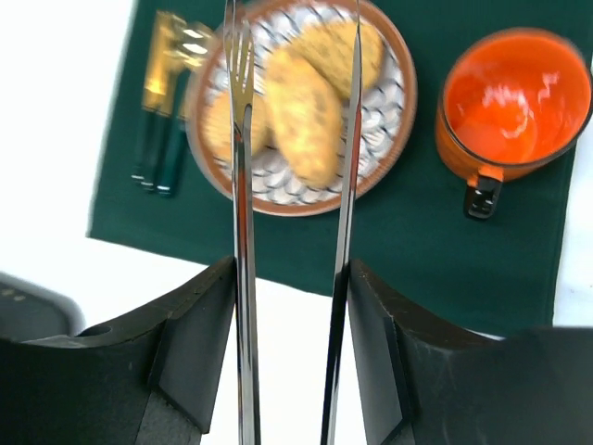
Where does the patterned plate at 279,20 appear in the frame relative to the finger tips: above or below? Above.
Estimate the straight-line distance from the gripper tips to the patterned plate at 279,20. 28 centimetres.
